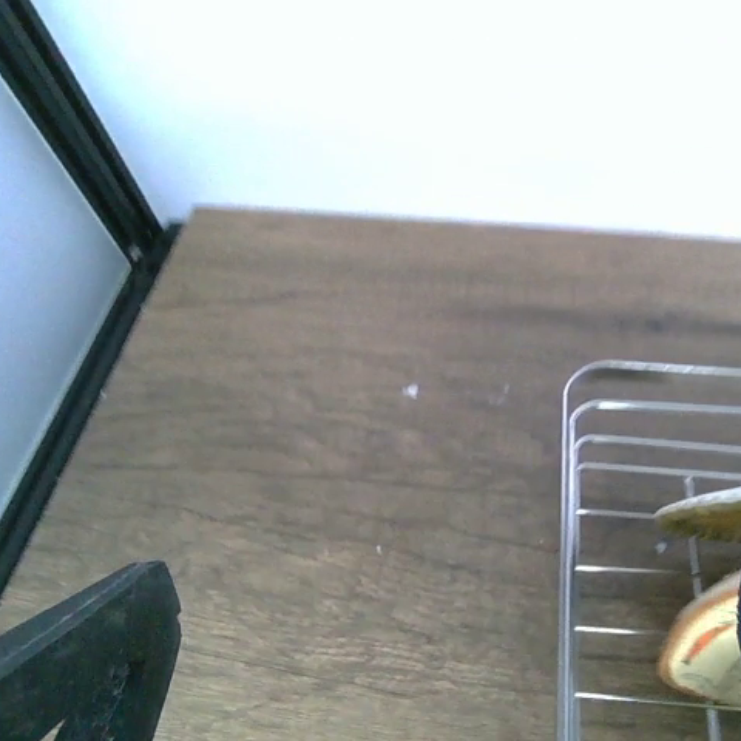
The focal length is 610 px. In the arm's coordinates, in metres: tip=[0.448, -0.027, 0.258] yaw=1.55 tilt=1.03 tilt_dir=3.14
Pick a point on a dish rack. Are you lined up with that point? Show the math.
Dish rack: pixel (740, 423)
Spot straight below the gripper: (470, 721)
Gap right in the picture ≈ 0.177 m
Gap up in the picture ≈ 0.166 m
Picture right, in the arm's axes = (cos(yaw), sin(yaw)) = (cos(1.55), sin(1.55)) = (0.021, 1.000)
Picture up, in the arm's axes = (-sin(yaw), cos(yaw)) = (-1.000, 0.021)
Move = gap right × picture right + gap up × picture up = 0.177 × (0.021, 1.000) + 0.166 × (-1.000, 0.021) = (-0.162, 0.180) m
New position = tip + move = (0.448, -0.027) + (-0.162, 0.180) = (0.286, 0.153) m
Distance to move = √((-0.162)² + 0.180²) = 0.242 m
Lined up (within 0.02 m)? 0.242 ≥ 0.02, so no
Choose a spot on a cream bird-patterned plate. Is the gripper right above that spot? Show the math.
Cream bird-patterned plate: pixel (704, 629)
Spot straight below the gripper: (470, 721)
Gap right in the picture ≈ 0.082 m
Gap up in the picture ≈ 0.019 m
Picture right, in the arm's axes = (cos(yaw), sin(yaw)) = (cos(1.55), sin(1.55)) = (0.021, 1.000)
Picture up, in the arm's axes = (-sin(yaw), cos(yaw)) = (-1.000, 0.021)
Move = gap right × picture right + gap up × picture up = 0.082 × (0.021, 1.000) + 0.019 × (-1.000, 0.021) = (-0.017, 0.082) m
New position = tip + move = (0.448, -0.027) + (-0.017, 0.082) = (0.431, 0.055) m
Distance to move = √((-0.017)² + 0.082²) = 0.084 m
Lined up (within 0.02 m)? 0.084 ≥ 0.02, so no
